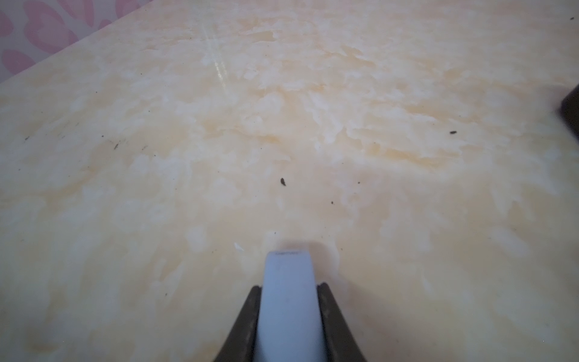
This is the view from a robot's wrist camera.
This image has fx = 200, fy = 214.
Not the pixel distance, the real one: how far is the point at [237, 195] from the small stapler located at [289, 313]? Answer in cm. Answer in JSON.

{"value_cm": 8.2}

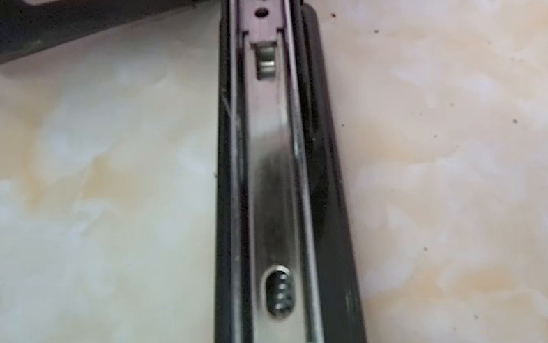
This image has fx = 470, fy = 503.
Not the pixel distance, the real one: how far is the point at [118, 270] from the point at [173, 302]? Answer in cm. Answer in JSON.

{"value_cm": 1.7}

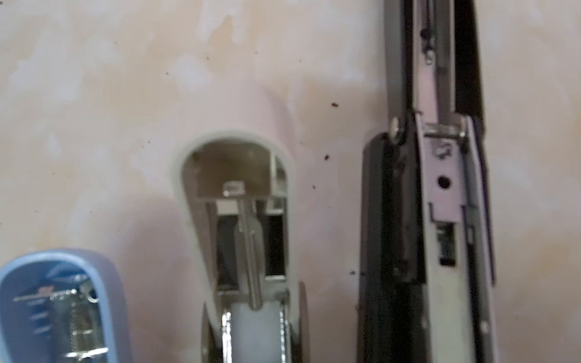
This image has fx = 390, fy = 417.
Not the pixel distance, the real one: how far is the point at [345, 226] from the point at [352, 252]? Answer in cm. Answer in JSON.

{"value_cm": 0.8}

